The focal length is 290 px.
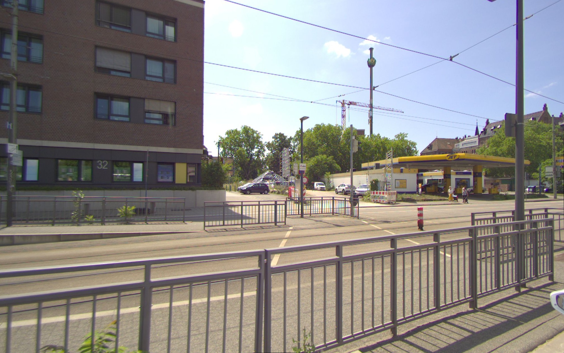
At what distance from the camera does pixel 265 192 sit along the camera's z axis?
35.5 meters

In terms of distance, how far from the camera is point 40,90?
56.6ft

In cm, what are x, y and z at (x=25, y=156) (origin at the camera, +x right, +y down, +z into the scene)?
(-1870, -152, 2092)

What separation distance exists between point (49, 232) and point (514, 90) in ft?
36.1

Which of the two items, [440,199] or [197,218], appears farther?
[440,199]

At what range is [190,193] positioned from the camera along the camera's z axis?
2003 centimetres

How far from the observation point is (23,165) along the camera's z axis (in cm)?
1716

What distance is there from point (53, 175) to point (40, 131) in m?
2.59

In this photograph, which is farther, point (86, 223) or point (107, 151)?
point (107, 151)

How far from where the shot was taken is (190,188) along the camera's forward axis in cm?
2004

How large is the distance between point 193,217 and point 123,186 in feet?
27.5

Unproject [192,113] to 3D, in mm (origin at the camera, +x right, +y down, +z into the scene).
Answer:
(-6715, -4602, 21197)

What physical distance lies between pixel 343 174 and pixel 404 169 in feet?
49.0

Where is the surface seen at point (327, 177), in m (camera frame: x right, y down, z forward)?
(9.22, -0.17, 62.19)

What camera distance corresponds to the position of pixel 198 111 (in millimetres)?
21373

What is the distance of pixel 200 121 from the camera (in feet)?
70.3

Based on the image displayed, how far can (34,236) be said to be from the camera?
7879mm

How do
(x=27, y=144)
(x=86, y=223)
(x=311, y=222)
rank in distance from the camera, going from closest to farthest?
1. (x=86, y=223)
2. (x=311, y=222)
3. (x=27, y=144)

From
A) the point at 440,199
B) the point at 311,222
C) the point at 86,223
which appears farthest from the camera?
the point at 440,199

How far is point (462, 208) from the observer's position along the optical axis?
57.3 ft

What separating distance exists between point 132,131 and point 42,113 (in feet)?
15.7

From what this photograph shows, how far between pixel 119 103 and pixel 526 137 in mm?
91754

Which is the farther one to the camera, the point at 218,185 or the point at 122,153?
the point at 218,185
